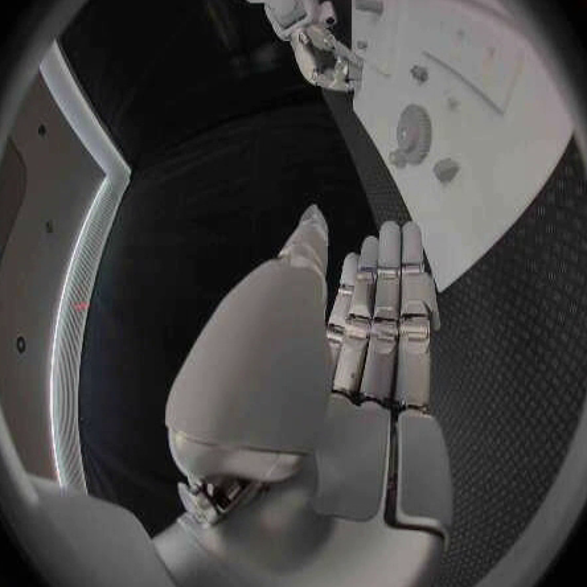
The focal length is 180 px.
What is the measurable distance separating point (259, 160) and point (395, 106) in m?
0.94

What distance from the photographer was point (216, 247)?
30.79 inches

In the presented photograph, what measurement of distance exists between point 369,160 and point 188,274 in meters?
0.79

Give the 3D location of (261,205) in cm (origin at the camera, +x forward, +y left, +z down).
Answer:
(82.4, 15.5, -33.6)

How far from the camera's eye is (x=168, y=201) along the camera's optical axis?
97.3 cm

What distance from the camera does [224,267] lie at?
0.74m

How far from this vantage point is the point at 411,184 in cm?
19.5

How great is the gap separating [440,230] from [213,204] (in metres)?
1.00

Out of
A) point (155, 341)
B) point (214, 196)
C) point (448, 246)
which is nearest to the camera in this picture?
point (448, 246)

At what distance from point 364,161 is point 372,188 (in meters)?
0.06

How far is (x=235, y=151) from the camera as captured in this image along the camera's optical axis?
1028mm

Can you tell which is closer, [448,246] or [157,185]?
[448,246]

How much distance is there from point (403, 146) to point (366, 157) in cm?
18.5

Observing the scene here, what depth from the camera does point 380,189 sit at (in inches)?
12.34

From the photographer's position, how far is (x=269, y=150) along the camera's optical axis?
0.98 metres

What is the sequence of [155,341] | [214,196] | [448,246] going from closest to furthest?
[448,246] → [155,341] → [214,196]

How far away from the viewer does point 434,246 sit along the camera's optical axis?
173mm

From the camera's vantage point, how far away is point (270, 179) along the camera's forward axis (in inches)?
34.61

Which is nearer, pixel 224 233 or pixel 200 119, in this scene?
pixel 224 233

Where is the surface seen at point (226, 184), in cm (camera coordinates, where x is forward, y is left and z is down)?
(92.2, 38.0, -49.4)

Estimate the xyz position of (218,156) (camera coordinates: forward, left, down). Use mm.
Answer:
(1041, 510, -741)

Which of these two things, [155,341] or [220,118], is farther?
[220,118]

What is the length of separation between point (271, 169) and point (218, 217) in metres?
0.35
